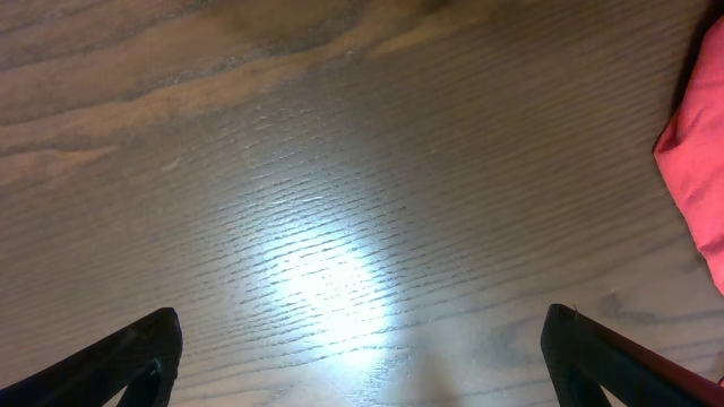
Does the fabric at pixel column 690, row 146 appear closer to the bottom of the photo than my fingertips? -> No.
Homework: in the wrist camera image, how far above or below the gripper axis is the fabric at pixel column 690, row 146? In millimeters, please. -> Up 18 mm.
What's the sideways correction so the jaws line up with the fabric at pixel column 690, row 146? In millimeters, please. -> Right 176 mm.
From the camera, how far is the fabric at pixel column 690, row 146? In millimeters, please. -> About 193 mm.
